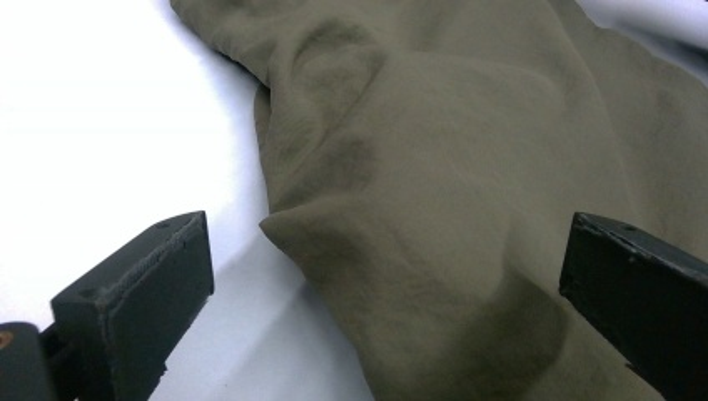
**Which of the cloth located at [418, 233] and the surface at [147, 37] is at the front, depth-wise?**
The cloth located at [418, 233]

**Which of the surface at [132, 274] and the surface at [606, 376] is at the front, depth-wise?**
The surface at [132, 274]

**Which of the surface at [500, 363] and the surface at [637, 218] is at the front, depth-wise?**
The surface at [500, 363]

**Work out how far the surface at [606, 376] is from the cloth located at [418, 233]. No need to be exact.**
Approximately 6 cm

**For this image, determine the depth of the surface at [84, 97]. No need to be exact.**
Approximately 18 cm

